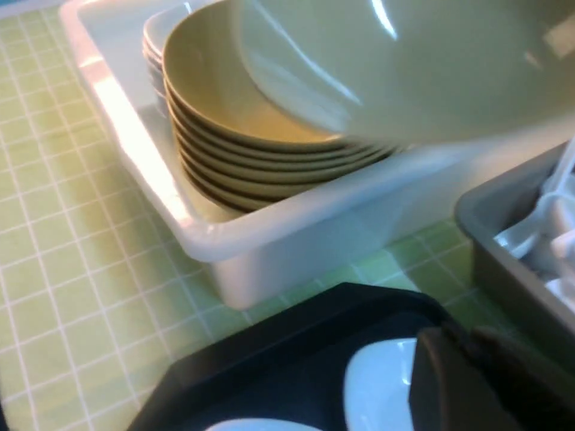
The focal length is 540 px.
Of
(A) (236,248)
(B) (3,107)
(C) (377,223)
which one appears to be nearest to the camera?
(A) (236,248)

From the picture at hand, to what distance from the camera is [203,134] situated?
0.44 metres

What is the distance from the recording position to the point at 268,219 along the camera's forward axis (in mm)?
393

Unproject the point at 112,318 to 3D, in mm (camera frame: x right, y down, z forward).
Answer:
(-162, 95, 495)

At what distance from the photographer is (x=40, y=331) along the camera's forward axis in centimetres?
48.4

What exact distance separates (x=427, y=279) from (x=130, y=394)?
0.966ft

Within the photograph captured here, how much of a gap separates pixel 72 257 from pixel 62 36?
1.436ft

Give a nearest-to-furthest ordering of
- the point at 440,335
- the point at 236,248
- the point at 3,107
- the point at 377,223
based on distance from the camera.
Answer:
1. the point at 440,335
2. the point at 236,248
3. the point at 377,223
4. the point at 3,107

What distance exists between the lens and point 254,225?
1.274 feet

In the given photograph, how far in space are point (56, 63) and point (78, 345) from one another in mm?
468

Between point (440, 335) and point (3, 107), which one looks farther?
point (3, 107)

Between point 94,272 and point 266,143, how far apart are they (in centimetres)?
23.6

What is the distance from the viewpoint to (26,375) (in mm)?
456

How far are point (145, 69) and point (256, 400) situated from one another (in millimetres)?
410

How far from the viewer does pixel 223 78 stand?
1.678ft

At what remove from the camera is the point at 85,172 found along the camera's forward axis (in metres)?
0.62

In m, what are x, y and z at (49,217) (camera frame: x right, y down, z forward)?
(-0.257, 0.002, 0.576)

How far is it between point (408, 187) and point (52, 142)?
1.443ft

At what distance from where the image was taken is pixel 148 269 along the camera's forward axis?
0.53m

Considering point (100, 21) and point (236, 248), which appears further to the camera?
point (100, 21)

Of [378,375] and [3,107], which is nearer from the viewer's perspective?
[378,375]

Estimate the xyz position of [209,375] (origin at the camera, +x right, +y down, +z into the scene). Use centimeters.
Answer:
(-6.2, 12.7, 42.7)

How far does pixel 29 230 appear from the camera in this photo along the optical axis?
0.56 m
